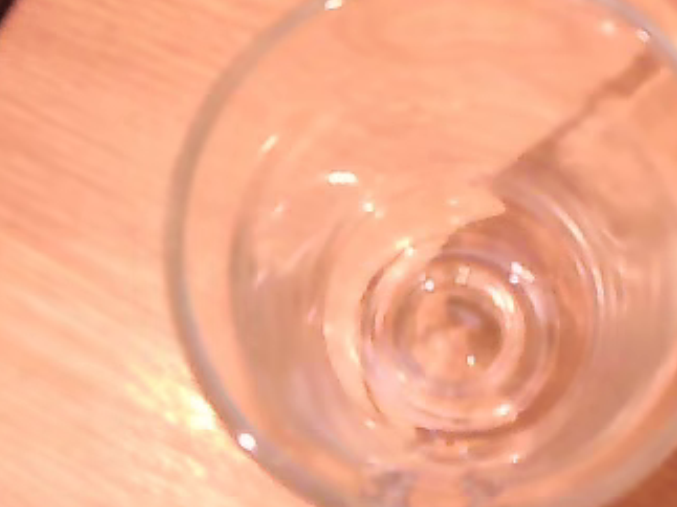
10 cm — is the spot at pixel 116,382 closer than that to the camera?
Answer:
Nope.
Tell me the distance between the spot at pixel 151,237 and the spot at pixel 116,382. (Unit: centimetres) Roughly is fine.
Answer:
Best guess: 4 cm.
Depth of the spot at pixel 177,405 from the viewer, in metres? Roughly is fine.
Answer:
0.22 m from the camera.
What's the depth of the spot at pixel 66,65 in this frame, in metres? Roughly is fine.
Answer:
The depth is 0.23 m.
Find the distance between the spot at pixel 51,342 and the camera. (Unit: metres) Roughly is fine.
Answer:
The spot at pixel 51,342 sits about 0.23 m away.
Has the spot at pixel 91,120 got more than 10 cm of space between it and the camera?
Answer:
Yep.
